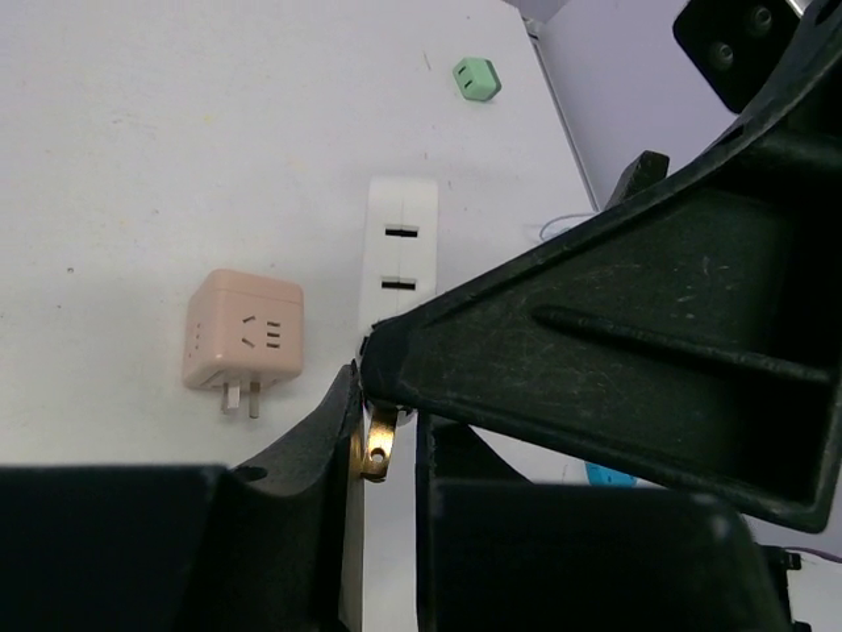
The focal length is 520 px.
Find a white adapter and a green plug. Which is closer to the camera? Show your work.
White adapter: pixel (401, 220), depth ≈ 11.9 cm
Green plug: pixel (475, 73), depth ≈ 57.8 cm
Comparison: 11.9 < 57.8
Answer: white adapter
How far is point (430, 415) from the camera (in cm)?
10.4
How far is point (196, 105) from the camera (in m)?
0.37
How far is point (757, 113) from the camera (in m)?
0.09
